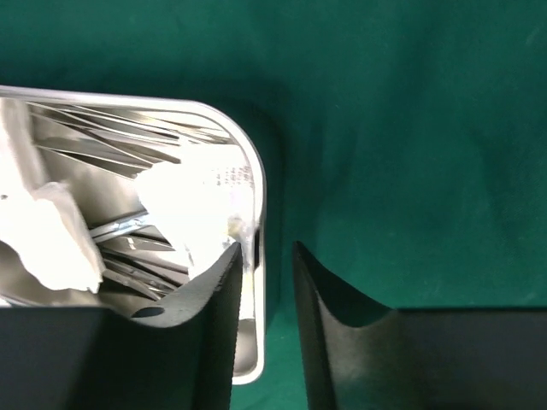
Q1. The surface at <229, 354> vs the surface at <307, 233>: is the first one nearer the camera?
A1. Yes.

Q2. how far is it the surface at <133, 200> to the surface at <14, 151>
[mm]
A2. 67 mm.

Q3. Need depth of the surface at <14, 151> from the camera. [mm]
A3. 172 mm.

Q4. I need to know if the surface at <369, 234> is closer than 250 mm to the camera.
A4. Yes.

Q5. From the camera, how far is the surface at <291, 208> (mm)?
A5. 174 mm.

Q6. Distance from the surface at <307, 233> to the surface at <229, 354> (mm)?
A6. 93 mm.

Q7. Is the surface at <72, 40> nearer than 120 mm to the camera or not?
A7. No.

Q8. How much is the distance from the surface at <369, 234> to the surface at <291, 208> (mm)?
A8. 41 mm.

